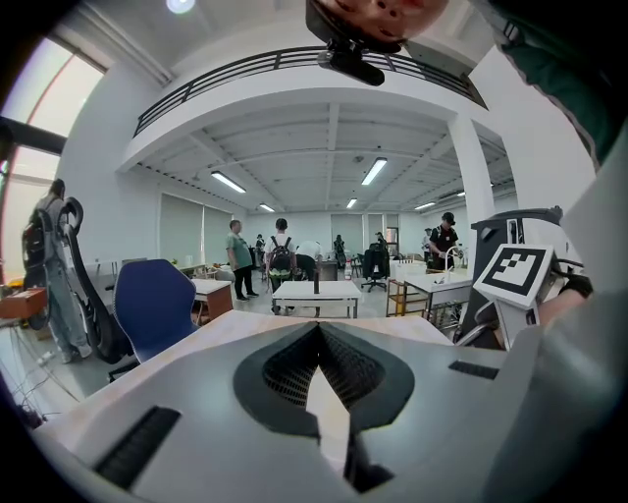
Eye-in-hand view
Question: Along the viewing direction, how far away is the point at (365, 126)?
Answer: 1.70 metres

Question: Am I right that the point at (370, 189) is closer to the camera than the point at (428, 304), or not?
Answer: no

Question: What is the distance between the camera and the point at (299, 295)?
Answer: 1.11 metres

Question: Depth of the point at (277, 241) from the viewer?
Answer: 2.12 metres

